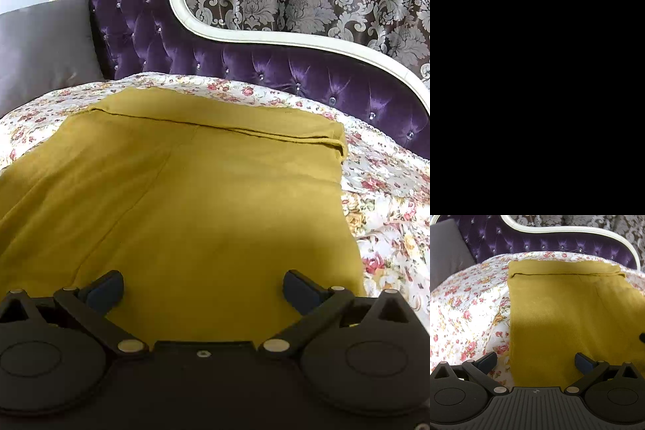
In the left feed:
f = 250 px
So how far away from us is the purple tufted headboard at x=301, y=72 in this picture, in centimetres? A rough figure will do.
47
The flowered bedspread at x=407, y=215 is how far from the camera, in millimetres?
226
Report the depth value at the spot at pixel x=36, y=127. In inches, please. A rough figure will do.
13
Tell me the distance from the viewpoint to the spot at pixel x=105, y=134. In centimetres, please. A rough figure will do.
28
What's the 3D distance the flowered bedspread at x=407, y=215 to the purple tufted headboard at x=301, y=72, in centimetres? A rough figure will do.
40
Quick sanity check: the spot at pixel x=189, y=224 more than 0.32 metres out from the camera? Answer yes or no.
no
